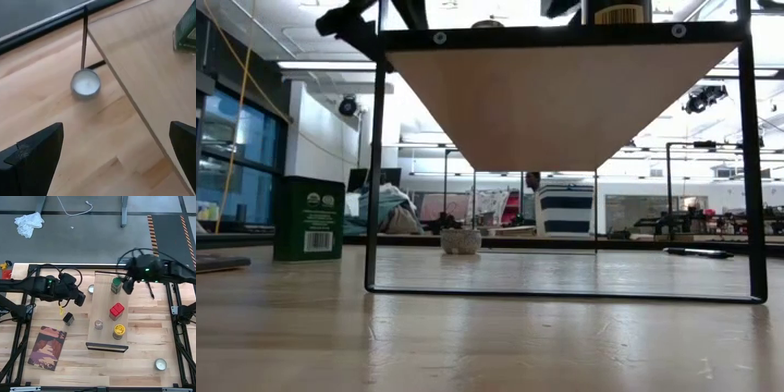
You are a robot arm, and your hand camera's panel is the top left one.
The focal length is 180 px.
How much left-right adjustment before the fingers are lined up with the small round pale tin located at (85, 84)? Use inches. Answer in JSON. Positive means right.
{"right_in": -1.5}

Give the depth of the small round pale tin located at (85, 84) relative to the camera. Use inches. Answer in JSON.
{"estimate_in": 14.0}

